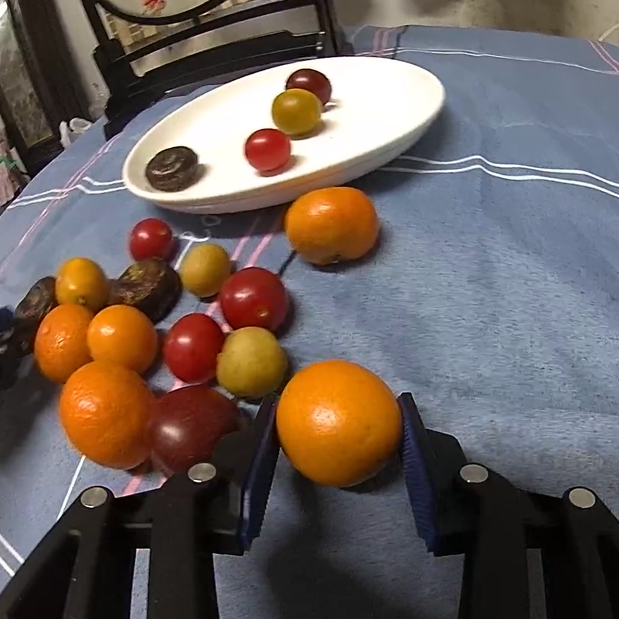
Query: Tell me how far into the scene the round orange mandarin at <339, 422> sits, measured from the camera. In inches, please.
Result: Its depth is about 3.7 in.
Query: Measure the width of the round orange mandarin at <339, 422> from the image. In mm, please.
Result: Maybe 36 mm.
